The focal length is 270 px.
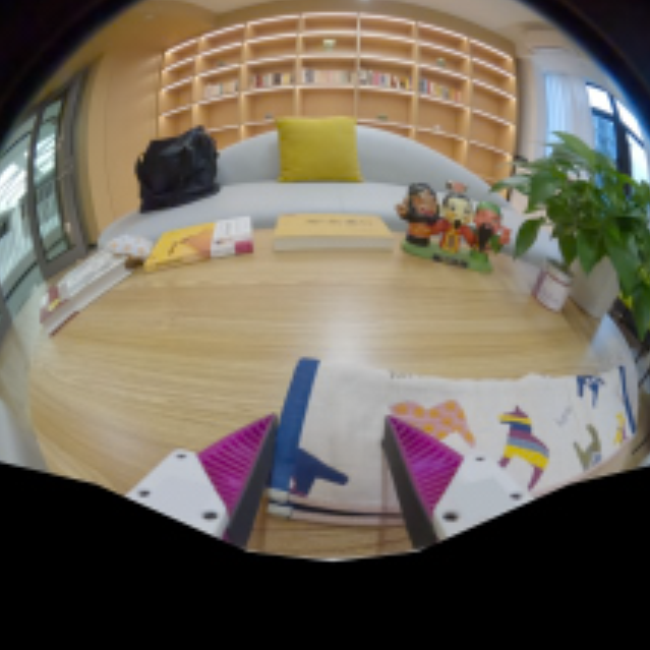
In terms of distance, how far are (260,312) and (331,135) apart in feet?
3.825

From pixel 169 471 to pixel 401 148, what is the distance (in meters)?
1.550

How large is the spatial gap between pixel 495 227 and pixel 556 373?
0.268 meters

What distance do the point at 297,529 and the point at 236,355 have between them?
0.173 meters

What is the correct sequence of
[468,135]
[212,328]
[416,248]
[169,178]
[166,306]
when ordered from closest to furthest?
[212,328] → [166,306] → [416,248] → [169,178] → [468,135]

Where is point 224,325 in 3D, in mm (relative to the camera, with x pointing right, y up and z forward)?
(-114, 0, 289)

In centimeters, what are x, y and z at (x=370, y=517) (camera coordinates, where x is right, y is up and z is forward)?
(2.9, -12.7, 14.0)

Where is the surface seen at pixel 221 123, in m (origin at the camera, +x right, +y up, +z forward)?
(-1.123, 2.117, 2.040)

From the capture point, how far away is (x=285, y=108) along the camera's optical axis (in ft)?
6.515

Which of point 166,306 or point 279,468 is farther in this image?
point 166,306

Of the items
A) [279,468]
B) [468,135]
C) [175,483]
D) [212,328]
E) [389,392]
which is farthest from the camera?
[468,135]

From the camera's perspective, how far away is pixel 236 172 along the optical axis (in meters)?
1.156

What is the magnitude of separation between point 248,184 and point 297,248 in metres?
0.941

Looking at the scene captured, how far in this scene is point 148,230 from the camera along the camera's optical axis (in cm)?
71.7

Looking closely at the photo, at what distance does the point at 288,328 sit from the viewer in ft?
0.947

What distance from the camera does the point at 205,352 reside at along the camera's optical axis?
0.256 m

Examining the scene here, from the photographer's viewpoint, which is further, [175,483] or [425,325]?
[425,325]

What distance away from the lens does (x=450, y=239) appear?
42.2 centimetres

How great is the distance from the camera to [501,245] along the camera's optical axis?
1.227ft

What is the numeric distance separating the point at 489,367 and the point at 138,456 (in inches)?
13.80

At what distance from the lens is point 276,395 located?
222mm

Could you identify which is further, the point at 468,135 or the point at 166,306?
the point at 468,135

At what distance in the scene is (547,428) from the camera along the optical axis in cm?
17.2
